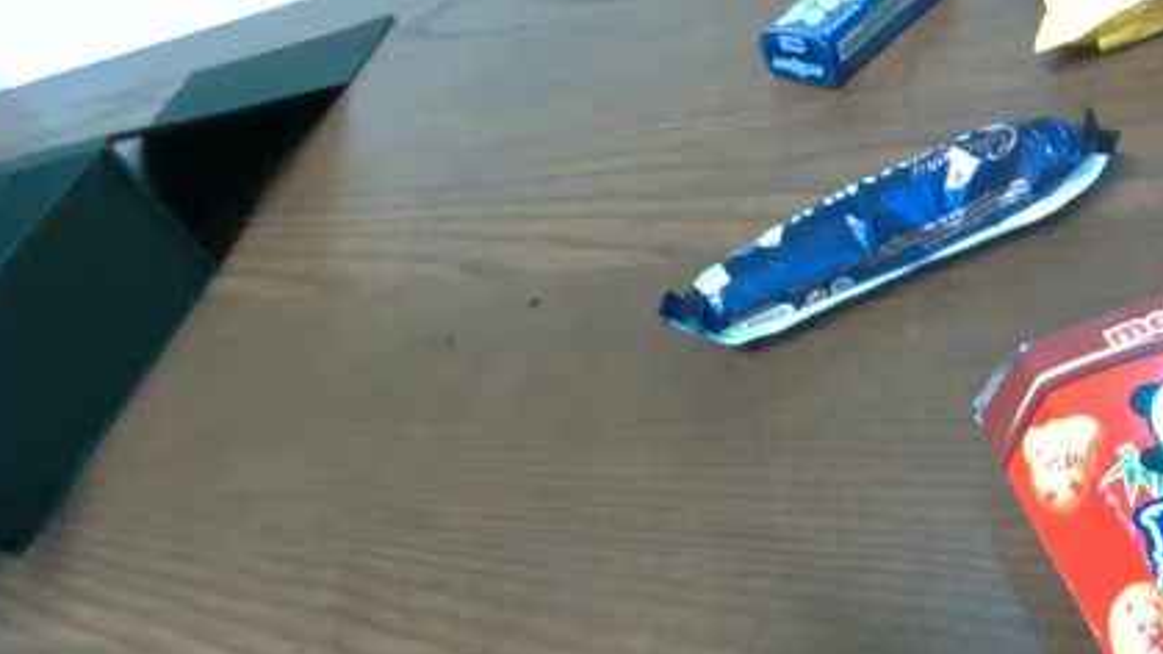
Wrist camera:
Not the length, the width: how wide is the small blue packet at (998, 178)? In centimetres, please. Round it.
3 centimetres

